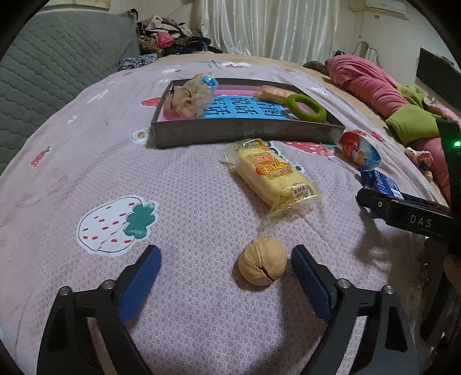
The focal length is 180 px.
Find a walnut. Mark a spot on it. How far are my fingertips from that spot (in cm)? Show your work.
Where the fingertips would meet: pixel (227, 244), depth ~ 13.1 cm
Walnut: pixel (262, 264), depth ~ 9.9 cm
Ahead = object depth - fingertip depth = 9.9 - 13.1 = -3.2 cm
Right of the fingertips ~ 2.1 cm
Down from the fingertips ~ 0.5 cm
Distance = sqrt(ahead**2 + right**2 + down**2) = sqrt((-3.2)**2 + 2.1**2 + 0.5**2) = 3.9 cm
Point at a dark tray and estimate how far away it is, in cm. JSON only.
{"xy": [245, 134], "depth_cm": 22.9}
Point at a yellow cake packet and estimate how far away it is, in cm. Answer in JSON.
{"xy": [274, 176], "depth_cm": 14.1}
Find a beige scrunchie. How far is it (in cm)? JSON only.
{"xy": [187, 97], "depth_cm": 24.6}
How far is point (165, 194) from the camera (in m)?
0.15
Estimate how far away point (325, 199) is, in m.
0.16
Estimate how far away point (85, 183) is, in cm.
15.2
